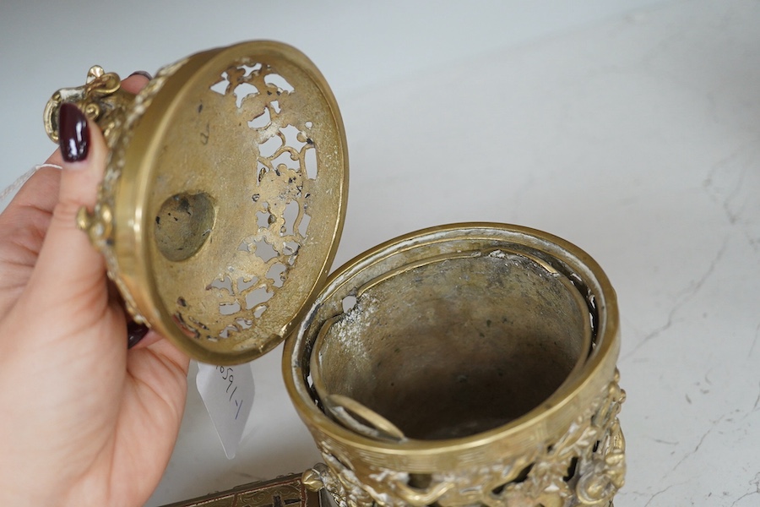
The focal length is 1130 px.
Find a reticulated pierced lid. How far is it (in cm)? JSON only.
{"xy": [227, 198], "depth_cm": 33.1}
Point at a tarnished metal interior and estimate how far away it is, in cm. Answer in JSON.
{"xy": [453, 344], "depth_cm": 36.8}
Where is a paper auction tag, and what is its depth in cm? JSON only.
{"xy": [227, 400], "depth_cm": 38.6}
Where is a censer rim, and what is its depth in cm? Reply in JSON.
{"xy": [505, 432], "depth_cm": 26.9}
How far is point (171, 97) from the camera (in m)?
0.27
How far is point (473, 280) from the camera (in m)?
0.35
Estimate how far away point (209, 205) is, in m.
0.33
